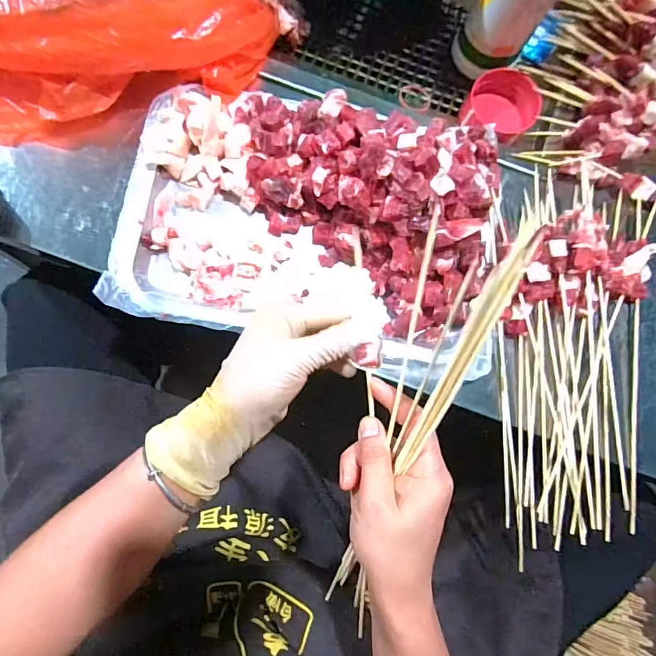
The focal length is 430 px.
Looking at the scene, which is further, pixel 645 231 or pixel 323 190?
pixel 645 231

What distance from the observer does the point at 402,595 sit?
254 mm

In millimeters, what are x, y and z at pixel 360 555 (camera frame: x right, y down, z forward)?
(19, 142, 263)

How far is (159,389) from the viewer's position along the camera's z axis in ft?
1.366

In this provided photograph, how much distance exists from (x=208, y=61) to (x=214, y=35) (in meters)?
0.019

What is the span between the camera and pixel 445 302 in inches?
14.26

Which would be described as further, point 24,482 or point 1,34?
point 24,482

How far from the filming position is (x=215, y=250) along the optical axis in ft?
1.227

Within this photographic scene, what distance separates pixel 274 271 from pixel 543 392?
0.254 metres

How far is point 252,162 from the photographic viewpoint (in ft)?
1.184

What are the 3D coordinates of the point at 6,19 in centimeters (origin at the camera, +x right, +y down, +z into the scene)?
(-23.7, -22.6, 31.5)

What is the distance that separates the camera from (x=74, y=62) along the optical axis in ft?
1.152

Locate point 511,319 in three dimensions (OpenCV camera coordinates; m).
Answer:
(0.155, -0.005, 0.391)

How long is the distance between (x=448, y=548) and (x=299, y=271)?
323mm

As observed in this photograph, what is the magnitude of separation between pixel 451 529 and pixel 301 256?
0.327 meters

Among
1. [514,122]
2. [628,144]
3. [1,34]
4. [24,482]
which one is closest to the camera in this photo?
[1,34]

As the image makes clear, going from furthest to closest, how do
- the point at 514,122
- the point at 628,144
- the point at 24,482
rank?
the point at 514,122 > the point at 628,144 > the point at 24,482

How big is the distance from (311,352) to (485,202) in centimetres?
20.4

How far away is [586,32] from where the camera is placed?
437 mm

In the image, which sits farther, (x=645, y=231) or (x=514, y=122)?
(x=514, y=122)

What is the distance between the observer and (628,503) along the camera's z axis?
1.264ft

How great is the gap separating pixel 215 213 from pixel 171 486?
0.241 m

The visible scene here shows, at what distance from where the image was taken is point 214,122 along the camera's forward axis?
36.5 cm
